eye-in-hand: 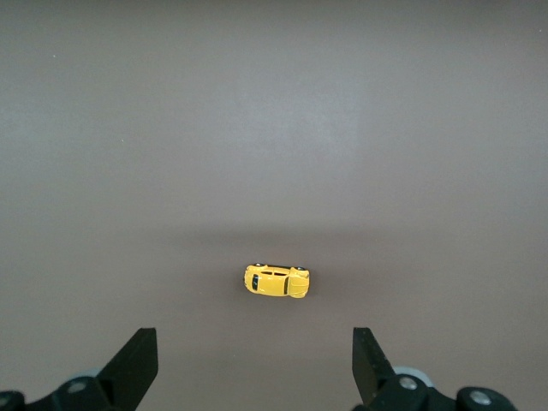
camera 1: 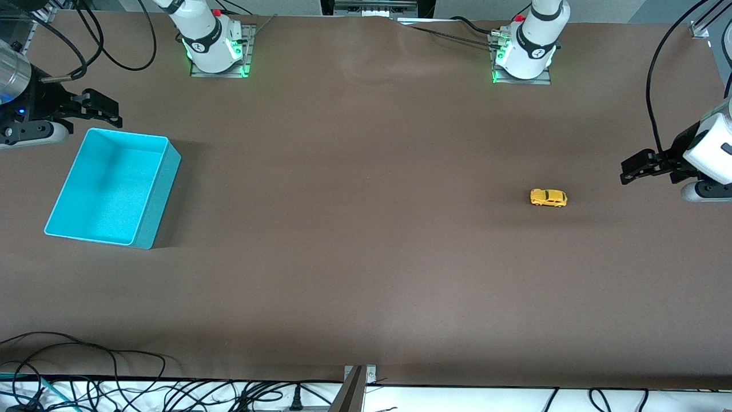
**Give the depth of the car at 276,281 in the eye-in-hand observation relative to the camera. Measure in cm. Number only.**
52.1

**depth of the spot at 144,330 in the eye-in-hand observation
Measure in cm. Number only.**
17.8

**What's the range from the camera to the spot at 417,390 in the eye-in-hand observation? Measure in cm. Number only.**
10.0

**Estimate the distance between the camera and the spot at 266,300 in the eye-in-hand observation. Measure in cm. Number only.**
56.3

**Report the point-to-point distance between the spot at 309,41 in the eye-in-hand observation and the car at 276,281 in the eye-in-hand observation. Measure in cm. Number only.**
37.7

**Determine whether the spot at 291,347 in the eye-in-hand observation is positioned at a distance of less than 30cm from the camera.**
No.

